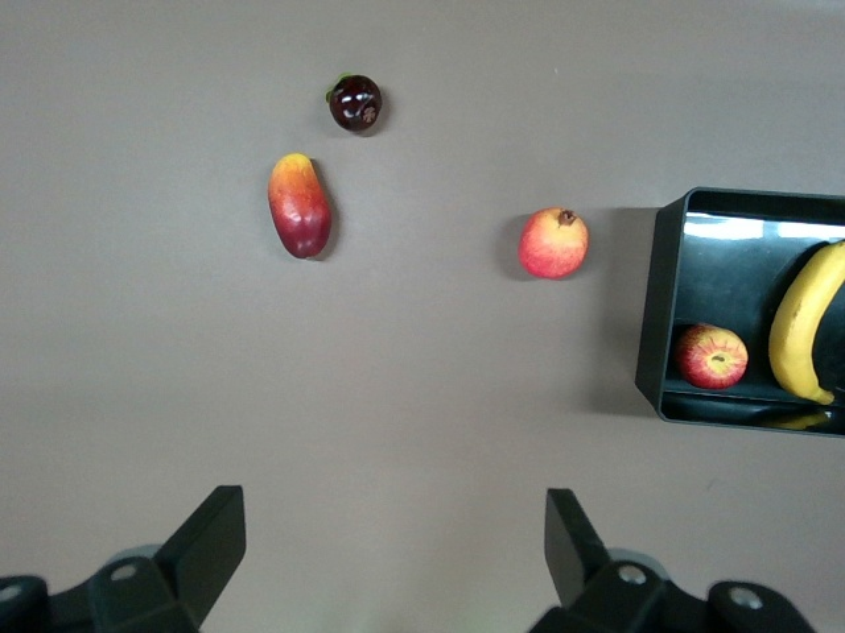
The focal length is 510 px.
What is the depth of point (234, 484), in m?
0.690
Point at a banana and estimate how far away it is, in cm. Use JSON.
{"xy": [803, 325], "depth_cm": 56.8}
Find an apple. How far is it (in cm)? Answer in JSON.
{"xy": [713, 356], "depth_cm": 55.5}
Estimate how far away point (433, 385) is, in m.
0.651
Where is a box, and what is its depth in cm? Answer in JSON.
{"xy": [656, 303], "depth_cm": 57.1}
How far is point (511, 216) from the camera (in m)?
0.616
